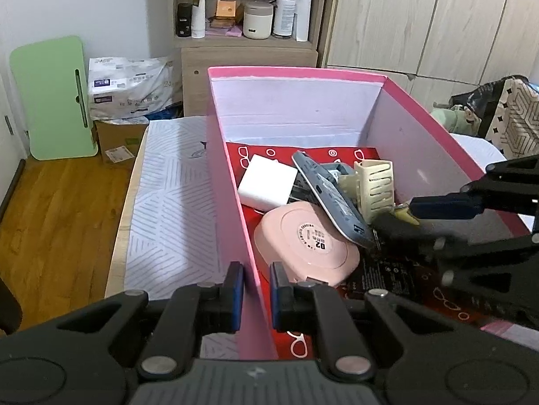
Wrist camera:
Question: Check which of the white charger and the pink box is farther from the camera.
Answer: The pink box.

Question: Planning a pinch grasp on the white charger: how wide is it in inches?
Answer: 1.6 inches.

